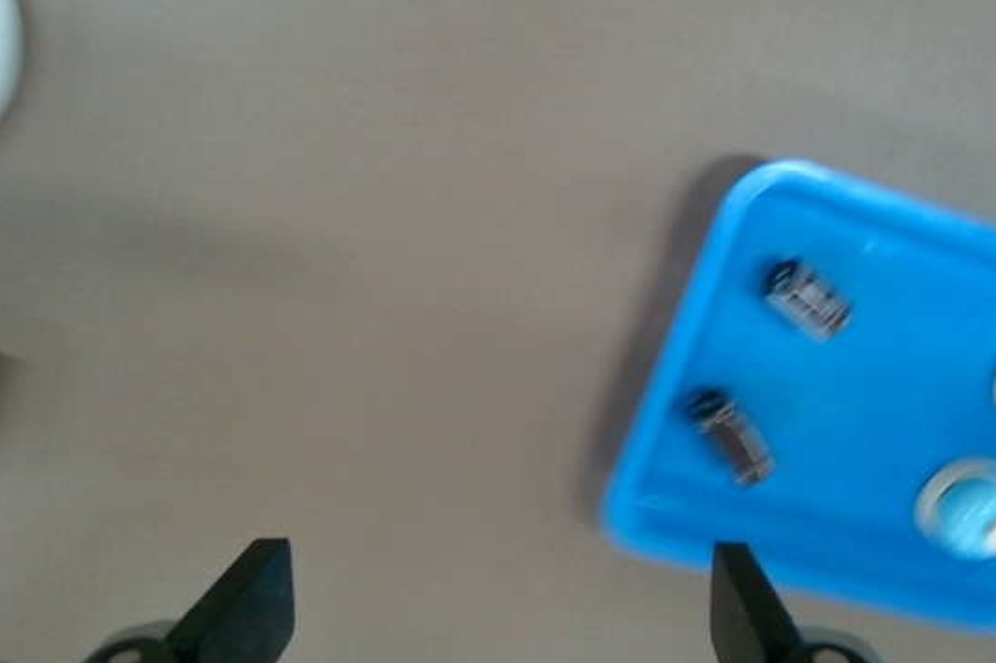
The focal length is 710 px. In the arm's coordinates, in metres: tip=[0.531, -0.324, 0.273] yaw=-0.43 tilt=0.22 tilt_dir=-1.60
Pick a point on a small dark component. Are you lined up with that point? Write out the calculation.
Small dark component: at (800, 294)
Where the gripper would land: (488, 285)
Error right in the image ≈ 0.182 m
Error up in the image ≈ -0.005 m
Image right, in the arm's axes = (cos(yaw), sin(yaw)) = (cos(-0.43), sin(-0.43)) = (0.909, -0.417)
Image up, in the arm's axes = (-sin(yaw), cos(yaw)) = (0.417, 0.909)
Move = error right × image right + error up × image up = 0.182 × (0.909, -0.417) + (-0.005) × (0.417, 0.909) = (0.163, -0.080) m
Goal = tip + move = (0.531, -0.324) + (0.163, -0.080) = (0.694, -0.404) m
Length of the move = √(0.163² + (-0.080)²) = 0.182 m
Lined up (within 0.02 m)? 0.182 ≥ 0.02, so no
